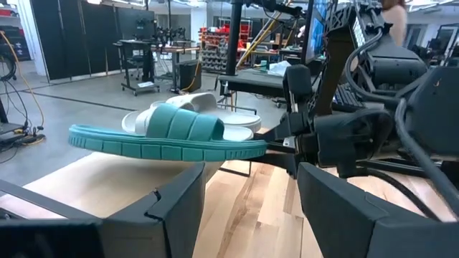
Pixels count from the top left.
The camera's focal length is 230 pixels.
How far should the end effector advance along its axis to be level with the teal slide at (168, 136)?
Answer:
~15.9 cm.
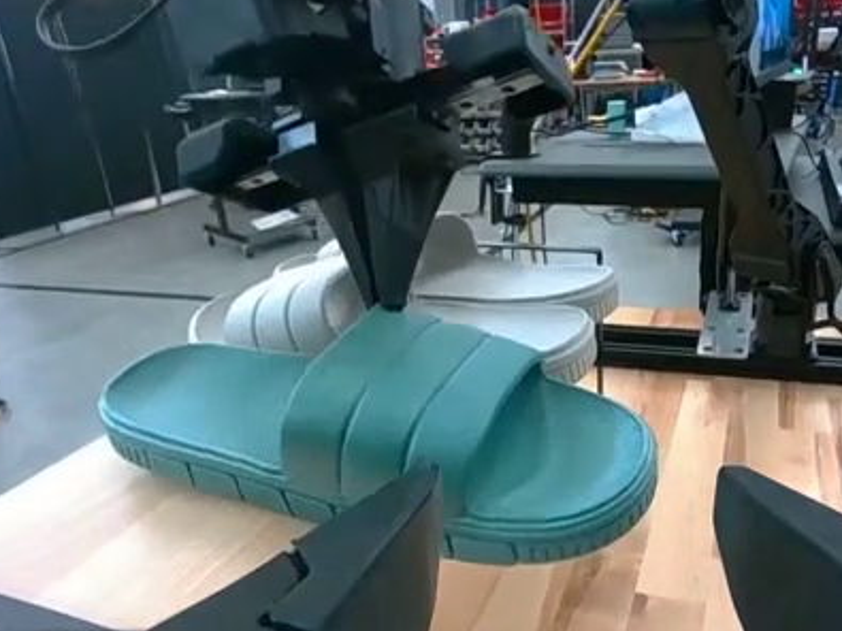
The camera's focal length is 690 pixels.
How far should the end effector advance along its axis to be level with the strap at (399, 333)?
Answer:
~17.9 cm.
